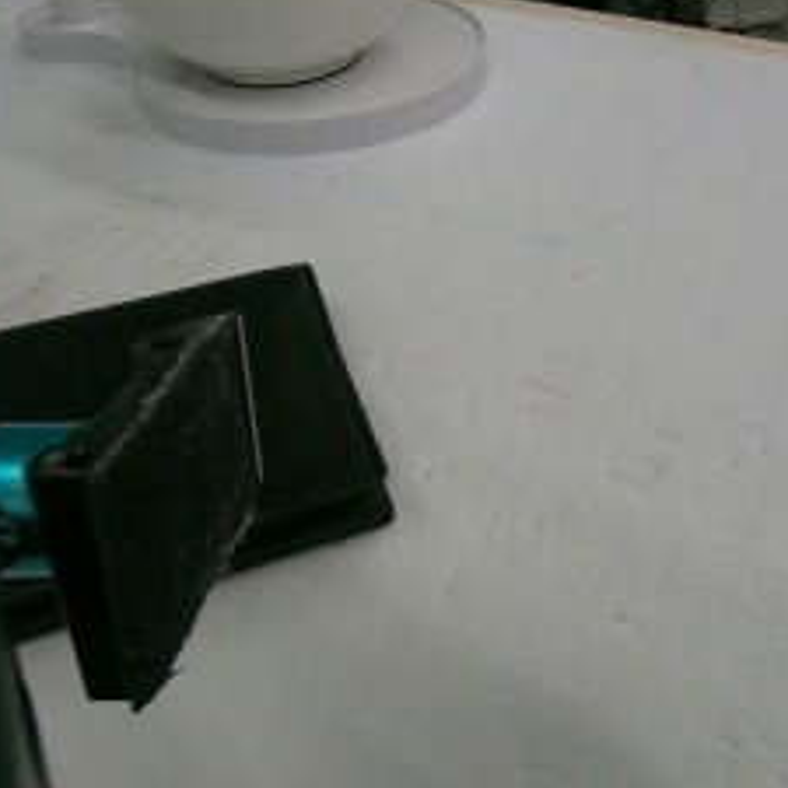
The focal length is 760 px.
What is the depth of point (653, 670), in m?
0.156
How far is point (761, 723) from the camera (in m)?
0.148
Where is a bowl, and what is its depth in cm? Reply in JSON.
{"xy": [274, 33], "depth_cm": 29.9}
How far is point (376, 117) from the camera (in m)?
0.314
